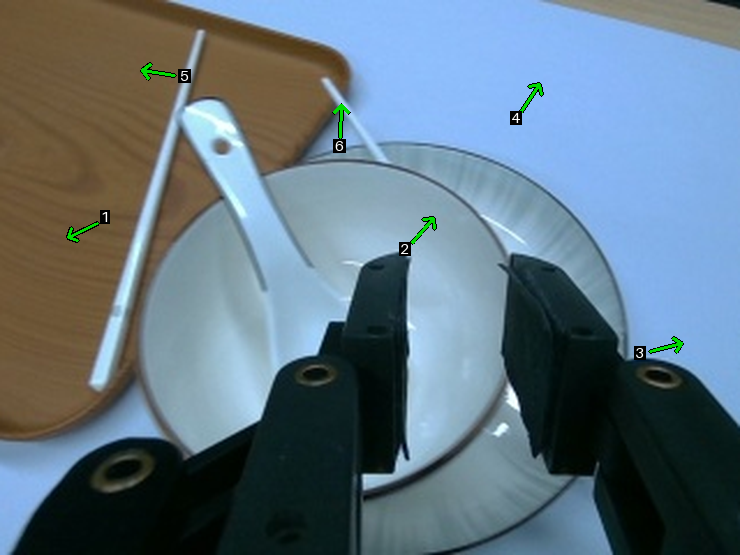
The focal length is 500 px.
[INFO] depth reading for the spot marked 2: 7 inches
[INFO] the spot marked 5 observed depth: 13 inches
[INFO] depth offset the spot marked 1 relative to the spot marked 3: 2 inches
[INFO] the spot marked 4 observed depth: 12 inches
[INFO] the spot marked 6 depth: 12 inches
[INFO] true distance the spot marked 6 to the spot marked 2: 6 inches
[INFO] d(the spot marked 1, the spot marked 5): 5 inches
